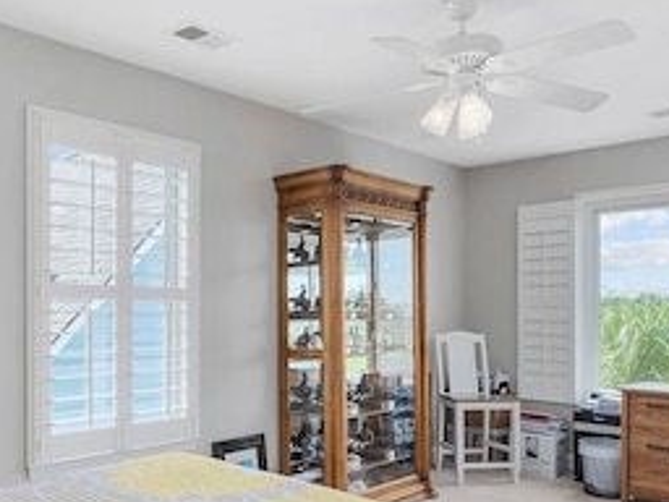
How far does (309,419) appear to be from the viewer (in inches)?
180

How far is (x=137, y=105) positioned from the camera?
3.77m

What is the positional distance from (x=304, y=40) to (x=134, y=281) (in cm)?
144

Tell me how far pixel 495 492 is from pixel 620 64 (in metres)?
2.90

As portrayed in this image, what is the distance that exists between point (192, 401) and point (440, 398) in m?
2.49

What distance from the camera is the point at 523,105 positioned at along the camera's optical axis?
15.3 feet

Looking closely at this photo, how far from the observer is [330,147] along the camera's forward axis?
5116mm

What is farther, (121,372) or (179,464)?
(121,372)

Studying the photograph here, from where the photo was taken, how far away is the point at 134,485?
2.19 m

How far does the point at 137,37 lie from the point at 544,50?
181 cm

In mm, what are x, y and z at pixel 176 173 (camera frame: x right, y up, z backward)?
(-885, 411, -3937)

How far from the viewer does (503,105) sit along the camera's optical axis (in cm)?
464

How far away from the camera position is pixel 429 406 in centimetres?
558

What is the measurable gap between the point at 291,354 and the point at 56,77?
2117 millimetres

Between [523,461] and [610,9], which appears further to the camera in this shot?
[523,461]

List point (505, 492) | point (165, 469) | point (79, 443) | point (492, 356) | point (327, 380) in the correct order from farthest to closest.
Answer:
point (492, 356) > point (505, 492) > point (327, 380) > point (79, 443) > point (165, 469)

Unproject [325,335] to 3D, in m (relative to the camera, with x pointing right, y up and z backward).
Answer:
(-0.08, -0.54, -4.48)

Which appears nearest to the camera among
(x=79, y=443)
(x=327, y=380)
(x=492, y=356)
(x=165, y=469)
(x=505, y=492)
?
(x=165, y=469)

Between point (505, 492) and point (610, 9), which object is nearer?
point (610, 9)

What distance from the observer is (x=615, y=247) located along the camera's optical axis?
596 centimetres

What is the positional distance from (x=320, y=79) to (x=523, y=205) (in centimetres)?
275

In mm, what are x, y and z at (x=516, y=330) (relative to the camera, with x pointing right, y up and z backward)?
(1453, -685, -6187)

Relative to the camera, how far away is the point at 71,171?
11.1ft
